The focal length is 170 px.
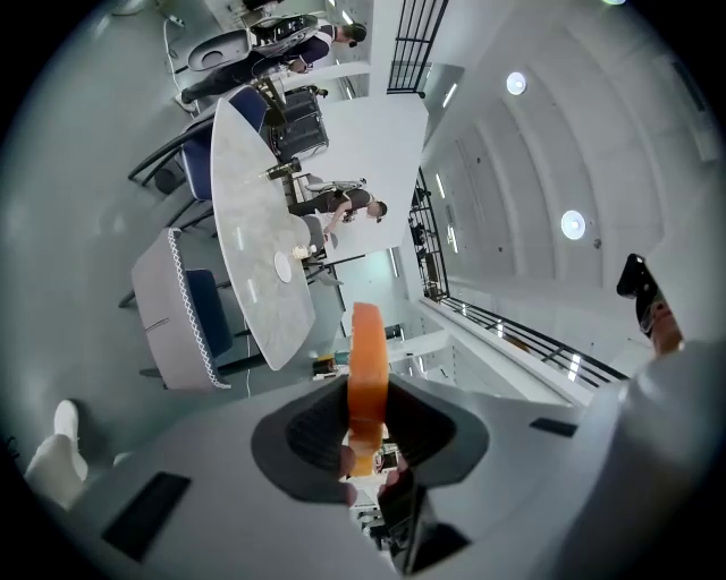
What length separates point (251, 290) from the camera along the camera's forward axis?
1.700 ft

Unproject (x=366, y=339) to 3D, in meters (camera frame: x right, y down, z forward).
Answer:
(0.001, 0.030, 0.101)

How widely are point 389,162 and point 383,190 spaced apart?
0.631 metres

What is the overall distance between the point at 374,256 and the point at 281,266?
4.555 metres

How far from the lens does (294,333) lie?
2.505 ft

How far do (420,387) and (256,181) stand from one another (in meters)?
0.918

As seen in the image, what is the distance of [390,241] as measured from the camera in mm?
3483

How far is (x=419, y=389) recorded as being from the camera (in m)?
0.078

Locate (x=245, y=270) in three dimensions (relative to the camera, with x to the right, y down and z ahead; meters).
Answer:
(-0.398, -0.067, 0.502)

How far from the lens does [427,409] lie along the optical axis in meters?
0.065

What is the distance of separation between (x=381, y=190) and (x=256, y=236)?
3.244 meters

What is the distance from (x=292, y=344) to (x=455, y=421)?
2.558ft

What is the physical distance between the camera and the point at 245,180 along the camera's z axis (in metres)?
0.529

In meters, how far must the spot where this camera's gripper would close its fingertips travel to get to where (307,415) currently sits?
0.056

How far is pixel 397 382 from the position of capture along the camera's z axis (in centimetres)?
8.8

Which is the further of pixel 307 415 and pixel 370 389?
pixel 370 389

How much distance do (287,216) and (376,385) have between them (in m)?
1.089

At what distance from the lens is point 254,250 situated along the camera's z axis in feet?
1.870

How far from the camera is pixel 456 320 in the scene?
308.0cm

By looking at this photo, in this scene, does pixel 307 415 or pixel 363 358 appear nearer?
pixel 307 415

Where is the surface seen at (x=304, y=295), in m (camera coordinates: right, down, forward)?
(-0.361, 0.030, 0.988)

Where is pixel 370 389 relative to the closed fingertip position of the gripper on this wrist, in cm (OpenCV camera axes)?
(-0.5, 0.2, -2.2)

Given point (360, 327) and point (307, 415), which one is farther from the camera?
point (360, 327)
